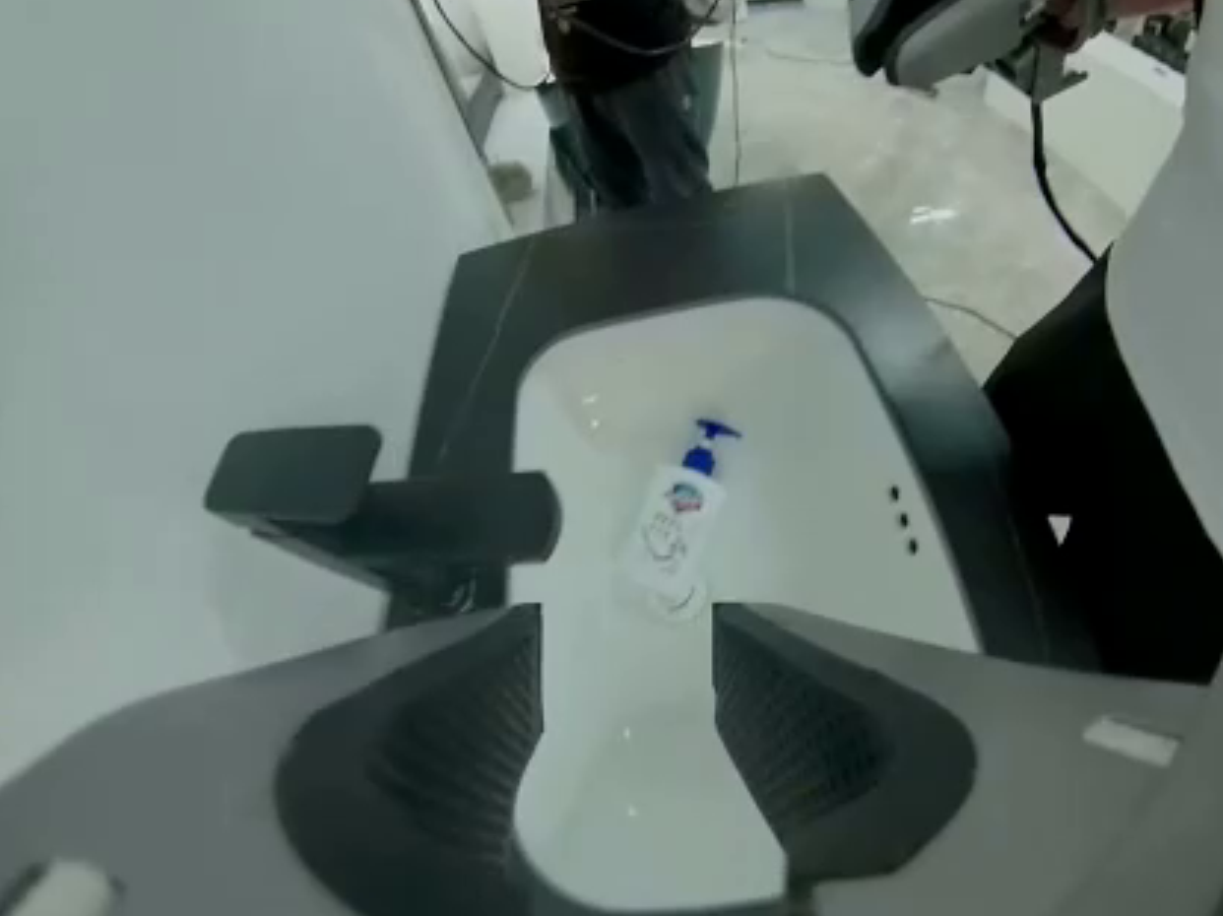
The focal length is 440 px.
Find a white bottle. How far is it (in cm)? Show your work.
Position in the image: (683, 497)
Endpoints: (659, 614), (691, 448)
Span in pixels = sqrt((691 - 659)**2 + (614 - 448)**2) = 169 px
True span ~ 15.6 cm
Distance from the camera = focal length * true span / span in pixels = 440 * 15.6 / 169 = 40.6 cm
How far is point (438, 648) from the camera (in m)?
0.071
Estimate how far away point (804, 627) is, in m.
0.075
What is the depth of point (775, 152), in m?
1.870
